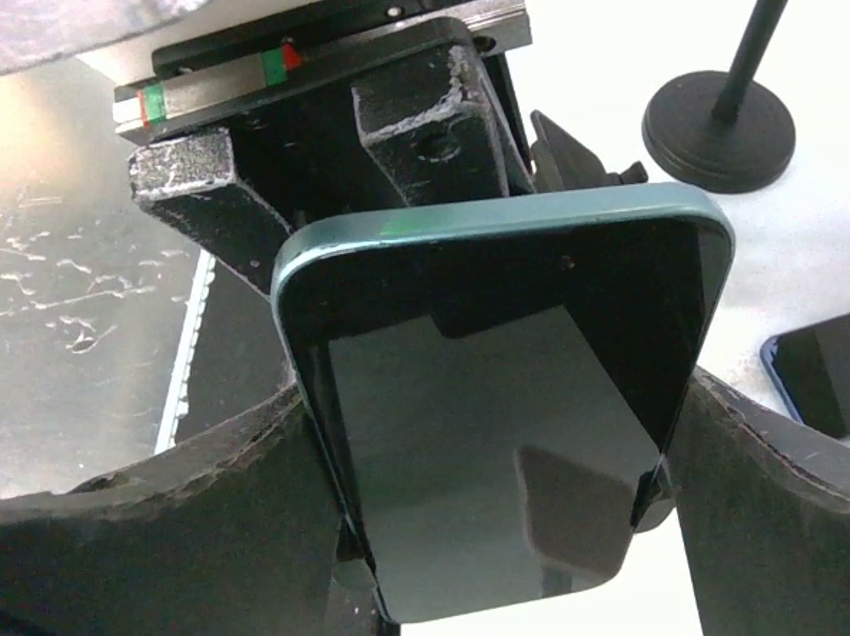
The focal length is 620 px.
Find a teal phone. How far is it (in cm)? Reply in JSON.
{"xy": [492, 322], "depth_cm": 9.6}
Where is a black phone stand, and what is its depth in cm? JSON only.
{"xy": [716, 120], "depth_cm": 45.1}
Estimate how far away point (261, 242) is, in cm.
12.2
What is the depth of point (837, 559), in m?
0.07
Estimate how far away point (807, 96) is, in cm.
48.8
